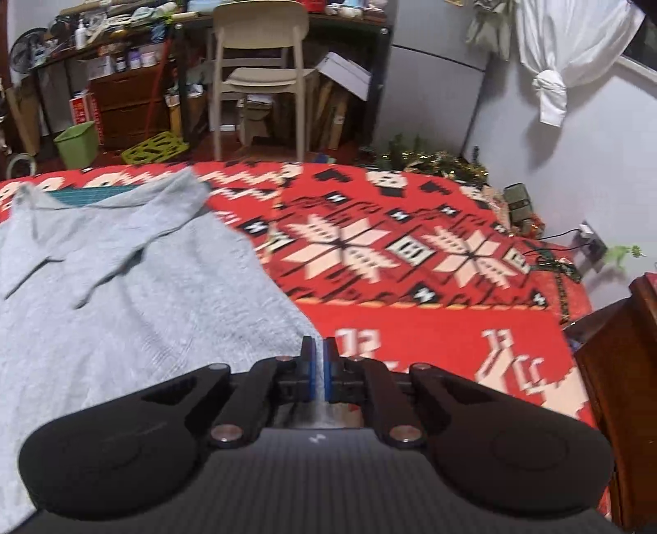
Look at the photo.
- further back: the beige chair seen at 262,79 or the red patterned blanket seen at 411,263: the beige chair
- further back: the surface at 408,45 or the surface at 489,303: the surface at 408,45
- further back: the surface at 202,77 or the surface at 555,384: the surface at 202,77
- further back: the surface at 551,369 or the surface at 191,120: the surface at 191,120
- real distance the surface at 555,384 to the beige chair seen at 262,79: 1.26 m
- the surface at 262,241 distance from viewpoint: 0.26 m
- Euclidean the surface at 551,369–the red patterned blanket seen at 411,263: 0.15 m
